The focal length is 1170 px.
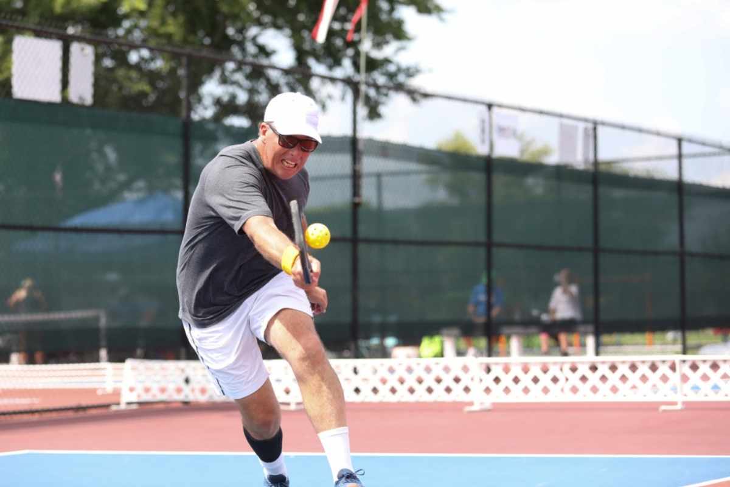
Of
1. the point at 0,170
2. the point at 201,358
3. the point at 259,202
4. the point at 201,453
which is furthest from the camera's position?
the point at 0,170

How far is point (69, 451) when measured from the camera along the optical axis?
819 centimetres

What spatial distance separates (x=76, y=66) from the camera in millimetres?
11312

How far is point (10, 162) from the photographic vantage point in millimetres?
10484

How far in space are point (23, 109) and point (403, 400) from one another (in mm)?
4739

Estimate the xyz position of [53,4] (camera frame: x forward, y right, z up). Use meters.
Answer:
(19.27, -5.11, 3.92)

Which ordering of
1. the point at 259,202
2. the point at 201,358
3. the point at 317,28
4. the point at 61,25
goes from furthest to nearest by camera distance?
the point at 61,25
the point at 317,28
the point at 201,358
the point at 259,202

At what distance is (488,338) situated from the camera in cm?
1477

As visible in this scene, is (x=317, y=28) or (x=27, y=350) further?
(x=317, y=28)

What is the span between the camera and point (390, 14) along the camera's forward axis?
2273cm

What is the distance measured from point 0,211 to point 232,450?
3702mm

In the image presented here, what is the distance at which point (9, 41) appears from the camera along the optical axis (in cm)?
1856

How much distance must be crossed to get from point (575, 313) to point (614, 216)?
6.39ft

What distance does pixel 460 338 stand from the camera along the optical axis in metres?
14.9

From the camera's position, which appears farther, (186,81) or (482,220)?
(482,220)

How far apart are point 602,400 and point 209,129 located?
15.9 feet

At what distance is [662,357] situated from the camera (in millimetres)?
11031

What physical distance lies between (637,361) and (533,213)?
4.56 m

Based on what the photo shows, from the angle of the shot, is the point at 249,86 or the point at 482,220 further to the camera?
the point at 249,86

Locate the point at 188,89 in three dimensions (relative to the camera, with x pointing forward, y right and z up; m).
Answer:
(12.21, -1.83, 1.60)

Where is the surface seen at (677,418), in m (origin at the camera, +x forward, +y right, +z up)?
(10.05, 2.68, -1.50)

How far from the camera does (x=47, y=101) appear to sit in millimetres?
10820

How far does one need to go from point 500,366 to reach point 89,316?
4052 mm
